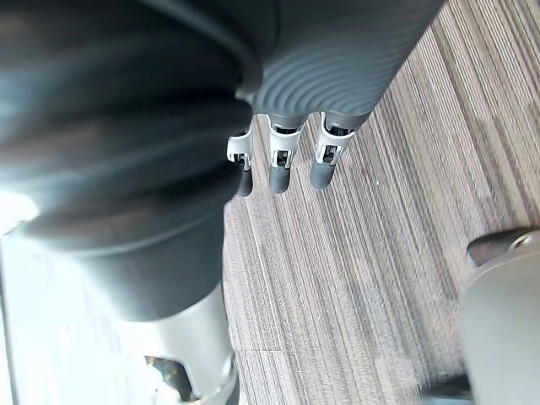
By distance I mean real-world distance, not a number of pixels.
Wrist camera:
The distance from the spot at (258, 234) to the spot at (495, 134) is 54.5cm.
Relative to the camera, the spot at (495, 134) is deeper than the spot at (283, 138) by 31.9cm.
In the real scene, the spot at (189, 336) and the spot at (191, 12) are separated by 7.4cm, point to point.
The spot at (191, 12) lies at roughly 4.0cm from the camera.
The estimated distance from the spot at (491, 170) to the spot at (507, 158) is 3.2cm.
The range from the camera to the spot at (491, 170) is 46.8cm.
